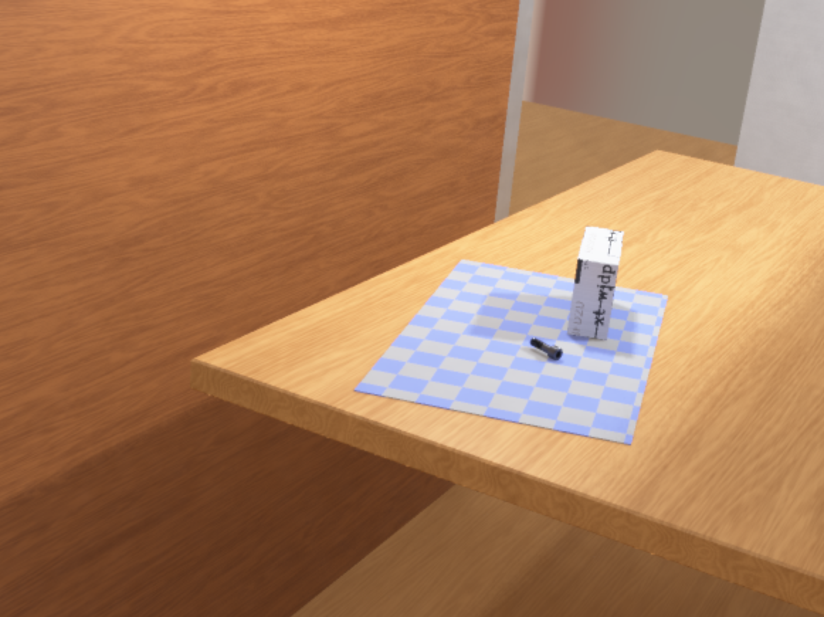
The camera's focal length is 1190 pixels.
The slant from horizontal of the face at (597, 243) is 0°.
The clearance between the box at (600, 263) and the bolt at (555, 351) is 2.0 inches.
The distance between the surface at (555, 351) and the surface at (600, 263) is 3.9 inches.
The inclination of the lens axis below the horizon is 21°.
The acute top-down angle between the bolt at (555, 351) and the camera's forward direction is 40°.
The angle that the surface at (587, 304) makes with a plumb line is 0°.
